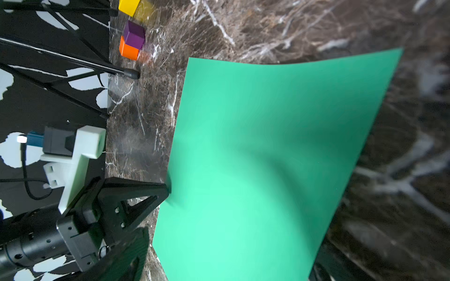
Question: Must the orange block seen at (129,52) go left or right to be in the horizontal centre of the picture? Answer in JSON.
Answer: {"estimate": "right"}

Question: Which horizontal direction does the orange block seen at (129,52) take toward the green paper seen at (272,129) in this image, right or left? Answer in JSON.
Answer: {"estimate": "right"}

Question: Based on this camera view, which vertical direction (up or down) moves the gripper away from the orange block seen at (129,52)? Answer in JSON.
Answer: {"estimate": "down"}

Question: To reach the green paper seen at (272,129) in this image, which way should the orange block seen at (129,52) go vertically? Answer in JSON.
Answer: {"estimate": "down"}

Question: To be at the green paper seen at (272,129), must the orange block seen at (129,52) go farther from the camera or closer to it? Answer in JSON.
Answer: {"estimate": "closer"}

